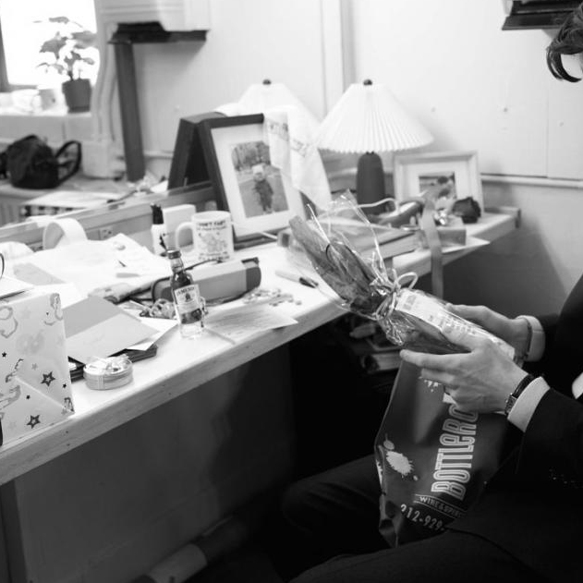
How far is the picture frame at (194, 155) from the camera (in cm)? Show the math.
Edges: (204, 113), (186, 187)
Real span ≈ 19.8 cm
Span in pixels = sqrt((204 - 186)^2 + (187 - 113)^2) = 76 px
Focal length ≈ 840 px
Depth = focal length * real span / span in pixels = 840 * 19.8 / 76 = 218.8 cm
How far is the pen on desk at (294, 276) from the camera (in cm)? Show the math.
Edges: (276, 269), (319, 285)
Real span ≈ 10.1 cm
Span in pixels = sqrt((319 - 276)^2 + (285 - 269)^2) = 46 px
Depth = focal length * real span / span in pixels = 840 * 10.1 / 46 = 184.4 cm
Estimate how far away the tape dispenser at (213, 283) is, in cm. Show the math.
Edges: (150, 294), (262, 275)
Real span ≈ 22.2 cm
Span in pixels = sqrt((262 - 150)^2 + (294 - 275)^2) = 114 px
Depth = focal length * real span / span in pixels = 840 * 22.2 / 114 = 163.6 cm
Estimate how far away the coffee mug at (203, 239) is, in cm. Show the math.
Edges: (173, 235), (233, 235)
Real span ≈ 13.6 cm
Span in pixels = 233 - 173 = 60 px
Depth = focal length * real span / span in pixels = 840 * 13.6 / 60 = 190.4 cm
